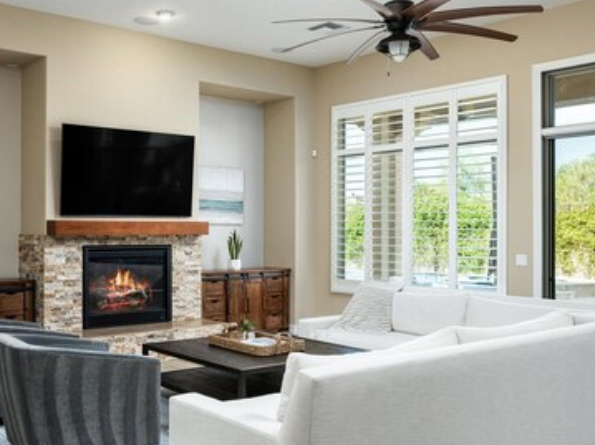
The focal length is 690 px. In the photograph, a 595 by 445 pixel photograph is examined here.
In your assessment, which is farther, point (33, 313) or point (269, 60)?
point (269, 60)

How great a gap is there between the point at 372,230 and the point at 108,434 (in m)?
5.19

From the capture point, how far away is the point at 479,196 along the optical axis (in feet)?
24.7

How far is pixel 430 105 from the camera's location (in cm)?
795

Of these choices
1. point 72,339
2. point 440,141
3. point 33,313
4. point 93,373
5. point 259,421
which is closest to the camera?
point 259,421

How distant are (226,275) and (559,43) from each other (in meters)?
4.37

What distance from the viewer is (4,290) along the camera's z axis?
6363 millimetres

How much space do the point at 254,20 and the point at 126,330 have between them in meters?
3.47

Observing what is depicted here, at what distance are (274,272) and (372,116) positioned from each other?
230 centimetres

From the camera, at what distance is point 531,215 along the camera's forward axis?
23.2 ft

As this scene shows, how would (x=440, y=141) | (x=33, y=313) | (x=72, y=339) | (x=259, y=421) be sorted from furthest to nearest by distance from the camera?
(x=440, y=141) > (x=33, y=313) > (x=72, y=339) > (x=259, y=421)

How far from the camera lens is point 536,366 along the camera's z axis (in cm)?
370

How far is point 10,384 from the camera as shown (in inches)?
141

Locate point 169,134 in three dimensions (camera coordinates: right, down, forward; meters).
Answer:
(-1.43, -0.98, 7.55)

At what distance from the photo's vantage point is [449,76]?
7.75 metres

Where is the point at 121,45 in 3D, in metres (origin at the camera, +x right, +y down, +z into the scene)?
(-1.89, -1.91, 7.22)

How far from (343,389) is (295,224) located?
20.6ft

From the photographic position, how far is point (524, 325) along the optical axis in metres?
4.11

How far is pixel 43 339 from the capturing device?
4.28 m

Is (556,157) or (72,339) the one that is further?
(556,157)

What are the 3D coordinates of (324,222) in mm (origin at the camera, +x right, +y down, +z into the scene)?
(332, 0, 9085)

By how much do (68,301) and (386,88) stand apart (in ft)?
14.6

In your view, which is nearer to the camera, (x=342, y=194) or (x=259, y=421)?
(x=259, y=421)
